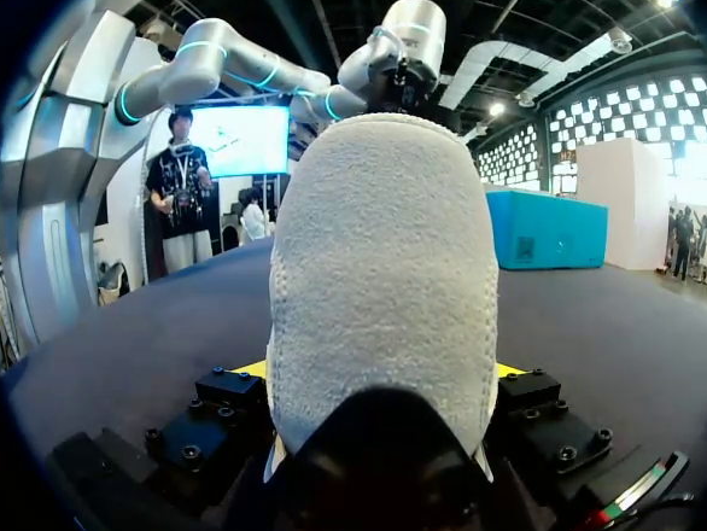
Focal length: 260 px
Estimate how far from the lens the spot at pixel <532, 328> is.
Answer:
7.4 in
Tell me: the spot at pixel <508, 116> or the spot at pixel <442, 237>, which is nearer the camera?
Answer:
the spot at pixel <442, 237>
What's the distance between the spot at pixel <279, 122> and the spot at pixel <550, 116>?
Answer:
244.2 in
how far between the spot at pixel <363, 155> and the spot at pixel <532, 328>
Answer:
8.8 in
